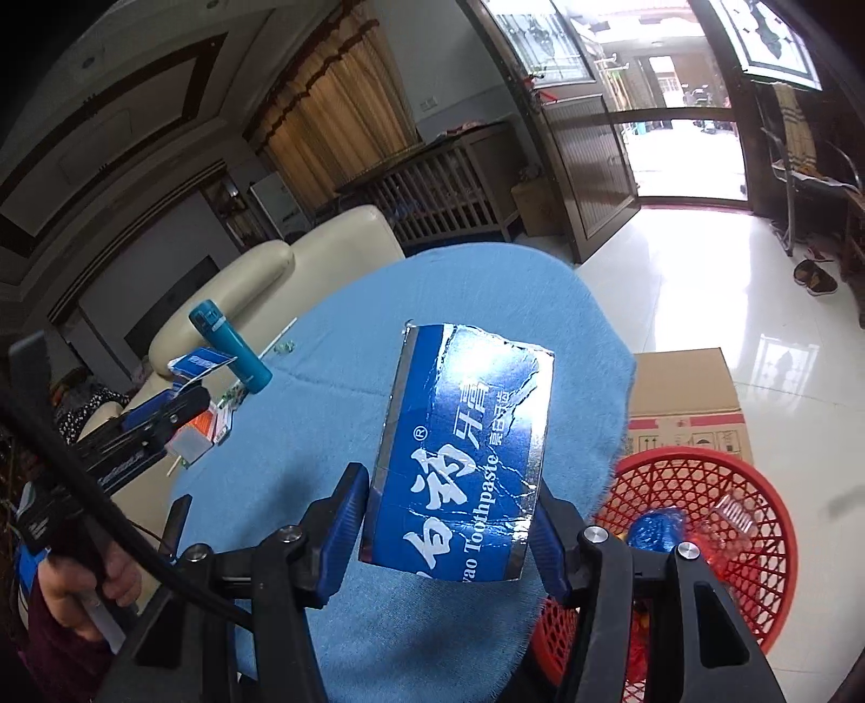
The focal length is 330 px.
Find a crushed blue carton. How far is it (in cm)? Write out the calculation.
Pixel: (460, 455)
Edge pixels: (383, 438), (541, 470)
Apparent size = sqrt((541 - 383)^2 + (470 - 438)^2) = 161 px
Real size: about 4.9 cm
Depth = focal length * real size / apparent size = 330 * 4.9 / 161 = 10.0 cm
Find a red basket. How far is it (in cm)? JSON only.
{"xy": [683, 477], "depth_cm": 24.8}
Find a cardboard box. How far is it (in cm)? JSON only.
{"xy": [683, 396], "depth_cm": 40.1}
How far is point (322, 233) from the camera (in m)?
0.955
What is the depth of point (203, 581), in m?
0.051
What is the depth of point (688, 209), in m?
1.571
